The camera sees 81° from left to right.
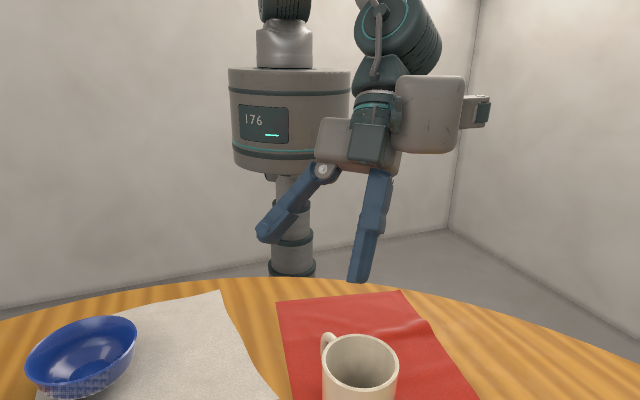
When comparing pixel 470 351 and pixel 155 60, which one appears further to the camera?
pixel 155 60

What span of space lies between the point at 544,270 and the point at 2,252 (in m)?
2.581

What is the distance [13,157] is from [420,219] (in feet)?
7.145

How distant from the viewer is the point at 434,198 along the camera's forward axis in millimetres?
2501

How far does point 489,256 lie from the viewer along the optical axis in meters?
2.263

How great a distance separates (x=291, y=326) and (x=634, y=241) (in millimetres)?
1676

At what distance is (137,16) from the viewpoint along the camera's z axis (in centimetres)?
154.7

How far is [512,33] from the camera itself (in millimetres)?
1974

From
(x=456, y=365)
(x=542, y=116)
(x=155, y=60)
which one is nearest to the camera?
(x=456, y=365)

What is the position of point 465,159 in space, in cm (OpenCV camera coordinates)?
(92.3, -25.7, 239.4)

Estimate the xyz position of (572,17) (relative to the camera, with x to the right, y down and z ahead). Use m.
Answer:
(1.127, -0.814, 1.684)

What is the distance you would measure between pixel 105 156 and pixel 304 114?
1171mm

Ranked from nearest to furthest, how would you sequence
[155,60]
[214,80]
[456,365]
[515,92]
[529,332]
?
[456,365] < [529,332] < [155,60] < [214,80] < [515,92]

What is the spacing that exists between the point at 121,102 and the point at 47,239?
0.706m

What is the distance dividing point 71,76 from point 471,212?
2.233m

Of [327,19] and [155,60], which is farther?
[327,19]

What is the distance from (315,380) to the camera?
1.552 ft

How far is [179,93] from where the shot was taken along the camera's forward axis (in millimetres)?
1703

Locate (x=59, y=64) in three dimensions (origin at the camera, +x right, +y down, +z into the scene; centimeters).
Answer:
(-103.7, -53.9, 150.2)

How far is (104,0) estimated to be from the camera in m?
1.488

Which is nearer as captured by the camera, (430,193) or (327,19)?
(327,19)

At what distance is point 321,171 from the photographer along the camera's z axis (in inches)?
15.30

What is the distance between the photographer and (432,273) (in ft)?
6.804
